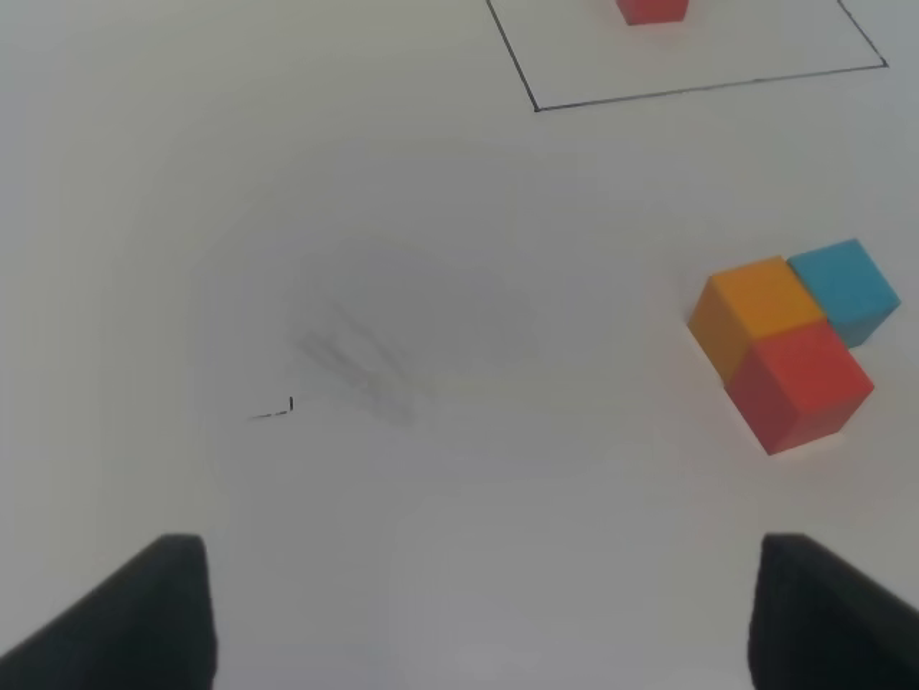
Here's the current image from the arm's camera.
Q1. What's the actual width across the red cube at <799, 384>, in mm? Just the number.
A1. 52

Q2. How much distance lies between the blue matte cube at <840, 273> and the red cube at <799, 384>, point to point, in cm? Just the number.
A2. 6.2

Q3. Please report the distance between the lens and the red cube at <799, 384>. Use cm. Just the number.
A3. 36.2

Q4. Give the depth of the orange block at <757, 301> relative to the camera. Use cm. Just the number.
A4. 38.5

